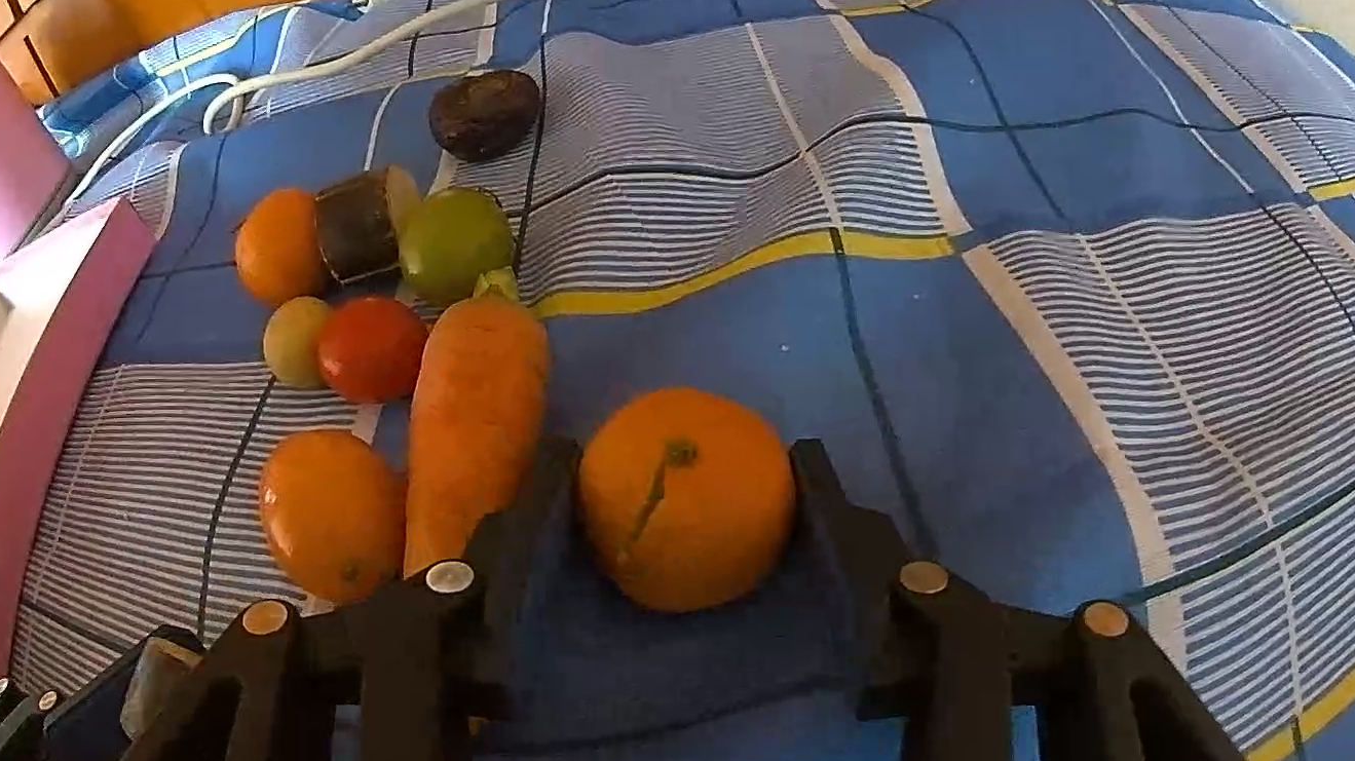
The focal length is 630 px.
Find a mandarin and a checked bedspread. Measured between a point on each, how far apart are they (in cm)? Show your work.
Mandarin: pixel (686, 496), depth ≈ 9.5 cm
Checked bedspread: pixel (1108, 240), depth ≈ 15.3 cm
Offset in the image plane ≈ 13.1 cm
Depth offset = 15.3 - 9.5 = 5.8 cm
Total distance = √(offset in the image plane² + depth offset²) = √(13.1² + 5.8²) = 14.3 cm
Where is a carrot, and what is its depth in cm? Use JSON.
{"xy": [478, 424], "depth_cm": 11.6}
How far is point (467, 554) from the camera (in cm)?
8.2
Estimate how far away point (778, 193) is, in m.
0.184
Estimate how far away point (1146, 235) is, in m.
0.152
